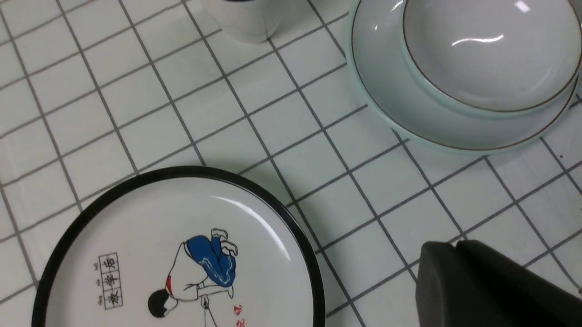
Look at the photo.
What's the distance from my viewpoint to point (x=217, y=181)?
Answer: 0.290 metres.
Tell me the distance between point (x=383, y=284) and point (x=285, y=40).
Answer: 0.209 metres.
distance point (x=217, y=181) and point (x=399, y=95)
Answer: 0.153 metres.
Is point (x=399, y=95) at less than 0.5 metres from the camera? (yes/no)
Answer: Yes.
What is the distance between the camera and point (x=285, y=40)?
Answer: 0.345 metres.
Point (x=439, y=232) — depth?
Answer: 0.300 metres.
